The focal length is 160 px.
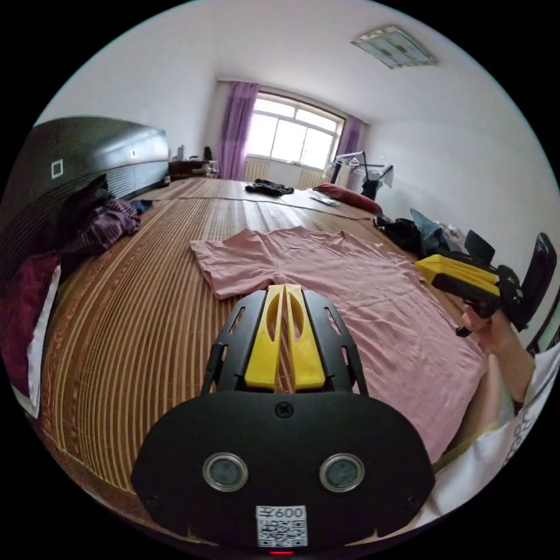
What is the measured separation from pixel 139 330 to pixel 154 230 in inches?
22.18

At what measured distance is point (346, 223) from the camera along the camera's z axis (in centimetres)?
125.9

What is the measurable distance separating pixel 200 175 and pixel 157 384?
339.4 cm

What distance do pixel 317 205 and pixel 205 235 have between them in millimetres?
1314

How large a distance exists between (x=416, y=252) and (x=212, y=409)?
1.695 m

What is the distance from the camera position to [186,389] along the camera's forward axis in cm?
22.6

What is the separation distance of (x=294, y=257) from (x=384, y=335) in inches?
16.35

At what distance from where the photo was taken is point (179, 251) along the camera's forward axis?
522mm

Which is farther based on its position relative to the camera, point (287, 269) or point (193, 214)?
point (193, 214)

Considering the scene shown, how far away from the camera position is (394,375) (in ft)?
1.043

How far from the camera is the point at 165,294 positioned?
36.9 centimetres

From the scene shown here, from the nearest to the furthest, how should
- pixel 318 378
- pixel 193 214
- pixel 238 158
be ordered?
pixel 318 378 → pixel 193 214 → pixel 238 158

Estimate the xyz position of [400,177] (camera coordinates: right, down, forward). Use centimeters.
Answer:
(352.2, -327.8, 352.3)

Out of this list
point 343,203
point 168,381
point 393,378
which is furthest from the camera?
point 343,203

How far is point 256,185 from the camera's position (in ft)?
5.425

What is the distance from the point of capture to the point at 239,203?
3.563ft

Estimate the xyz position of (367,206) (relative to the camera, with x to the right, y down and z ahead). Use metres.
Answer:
(1.307, -1.247, 2.194)

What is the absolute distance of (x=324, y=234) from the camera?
883 millimetres

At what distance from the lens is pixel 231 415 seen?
0.044 m

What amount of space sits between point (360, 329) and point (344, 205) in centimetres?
217.9

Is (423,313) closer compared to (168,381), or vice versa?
(168,381)

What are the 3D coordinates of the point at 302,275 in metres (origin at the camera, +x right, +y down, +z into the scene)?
(0.063, -0.035, 0.539)

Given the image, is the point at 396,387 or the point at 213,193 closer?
the point at 396,387
